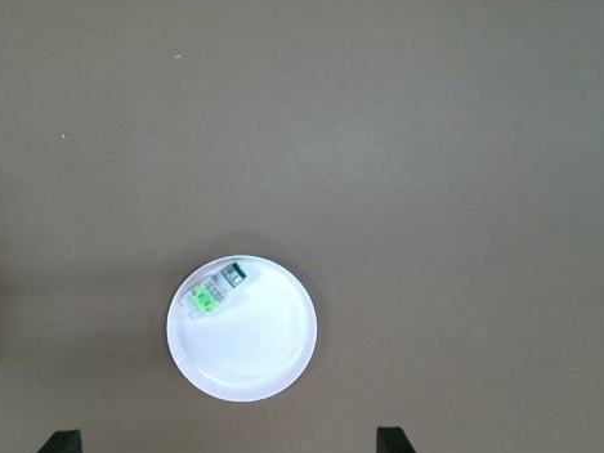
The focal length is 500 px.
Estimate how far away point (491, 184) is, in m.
0.612
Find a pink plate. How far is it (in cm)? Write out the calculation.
Pixel: (260, 346)
Edge pixels: (189, 276), (294, 381)
Apparent span = sqrt((294 - 189)^2 + (381 - 276)^2) = 148 px
Physical span: about 18.5 cm
Distance from the camera = focal length * physical span / apparent span = 500 * 18.5 / 148 = 62.5 cm
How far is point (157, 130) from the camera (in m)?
0.598
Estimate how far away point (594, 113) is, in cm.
60.4
